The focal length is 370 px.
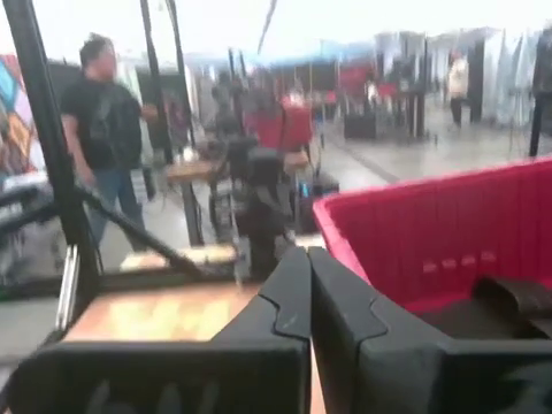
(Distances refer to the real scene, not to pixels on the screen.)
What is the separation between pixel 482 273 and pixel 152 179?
1936mm

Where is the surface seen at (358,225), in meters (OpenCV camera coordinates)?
(0.127, 0.029, 0.575)

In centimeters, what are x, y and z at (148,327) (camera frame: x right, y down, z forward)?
(-21.8, 20.6, 63.6)

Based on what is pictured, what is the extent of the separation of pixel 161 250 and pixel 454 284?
541mm

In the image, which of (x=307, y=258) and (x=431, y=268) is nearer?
(x=307, y=258)

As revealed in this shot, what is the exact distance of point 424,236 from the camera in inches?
23.06

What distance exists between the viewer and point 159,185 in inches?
87.14

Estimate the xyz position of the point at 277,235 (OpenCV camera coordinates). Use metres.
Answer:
(0.003, 0.057, 0.754)

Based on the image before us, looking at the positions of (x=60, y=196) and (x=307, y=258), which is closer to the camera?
(x=307, y=258)

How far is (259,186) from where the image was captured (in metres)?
0.604

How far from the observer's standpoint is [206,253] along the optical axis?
90.9 cm

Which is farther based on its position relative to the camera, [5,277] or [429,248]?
[5,277]

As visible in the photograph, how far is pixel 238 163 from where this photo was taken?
634mm

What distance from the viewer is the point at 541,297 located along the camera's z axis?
1.554ft

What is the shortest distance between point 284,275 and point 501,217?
2.018 feet

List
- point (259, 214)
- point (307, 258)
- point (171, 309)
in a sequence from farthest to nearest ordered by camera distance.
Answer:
point (171, 309) > point (259, 214) > point (307, 258)

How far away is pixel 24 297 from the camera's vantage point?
765mm

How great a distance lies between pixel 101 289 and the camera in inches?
30.10

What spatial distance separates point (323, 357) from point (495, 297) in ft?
1.712

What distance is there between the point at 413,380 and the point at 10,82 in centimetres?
381.3

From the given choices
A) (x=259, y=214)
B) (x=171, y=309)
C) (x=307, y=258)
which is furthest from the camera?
(x=171, y=309)

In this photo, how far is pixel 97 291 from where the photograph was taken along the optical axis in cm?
76.1

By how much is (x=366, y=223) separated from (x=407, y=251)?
0.084m
